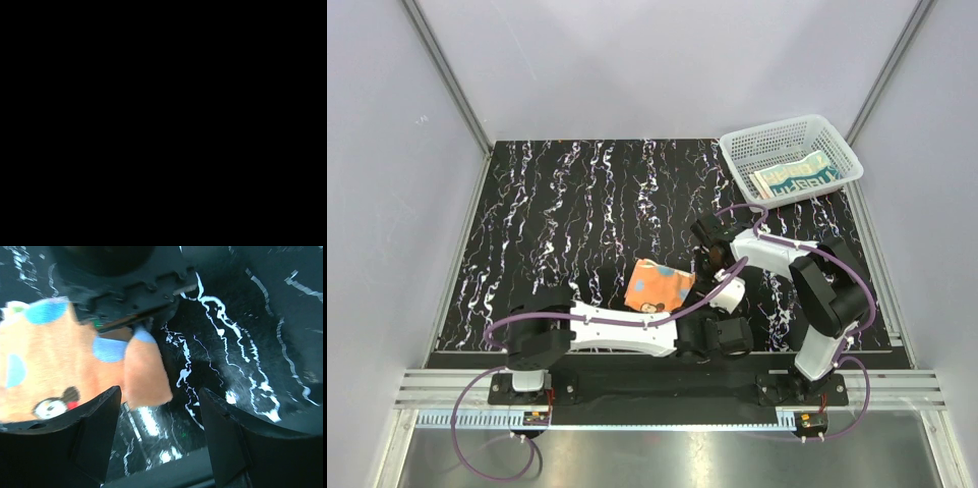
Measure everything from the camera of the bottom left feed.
How far is the point at <159, 345> beyond the point at <44, 431> as seen from the camera? 147 mm.
What's the z-distance of the orange towel located at <143, 372> from the camera? 162 mm.
Tell me the distance between the camera and the point at <265, 290>. 194 mm.
Is it the point at <161, 298> or the point at <192, 398> that's closer to the camera? The point at <161, 298>.
